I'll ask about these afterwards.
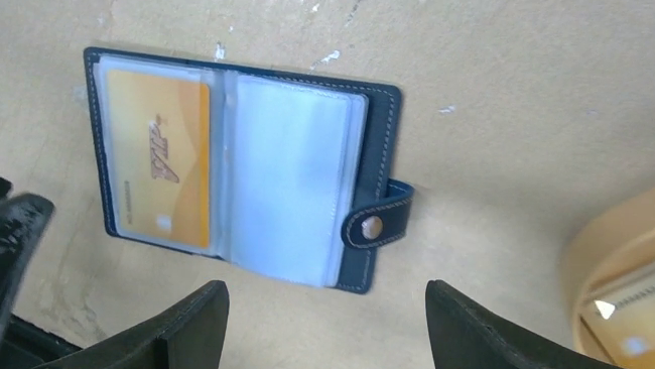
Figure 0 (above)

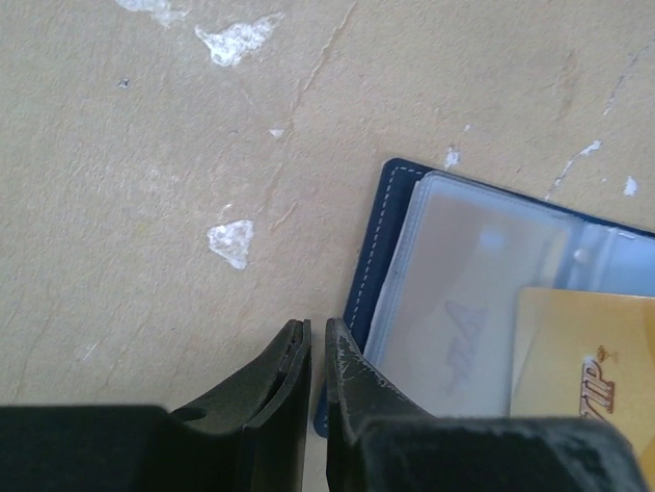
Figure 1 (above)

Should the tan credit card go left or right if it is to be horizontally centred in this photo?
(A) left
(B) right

A

